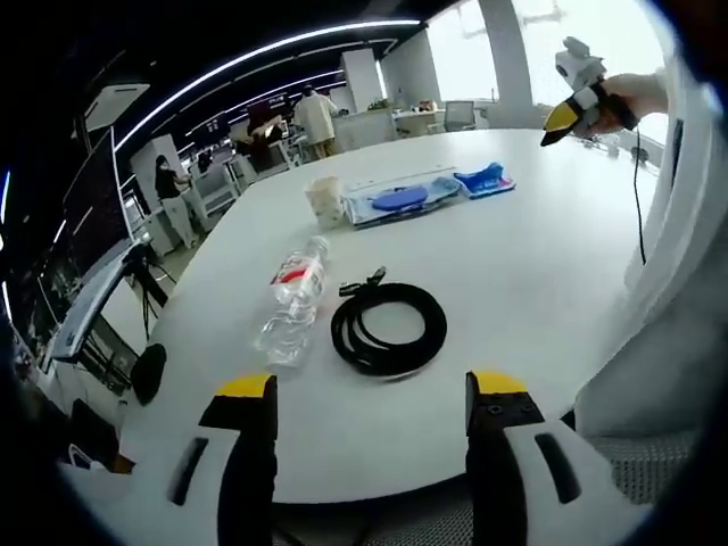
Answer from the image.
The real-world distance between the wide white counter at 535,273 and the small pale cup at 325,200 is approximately 33 centimeters.
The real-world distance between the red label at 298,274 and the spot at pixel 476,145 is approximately 85 centimeters.
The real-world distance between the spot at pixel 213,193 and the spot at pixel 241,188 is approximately 61 centimeters.
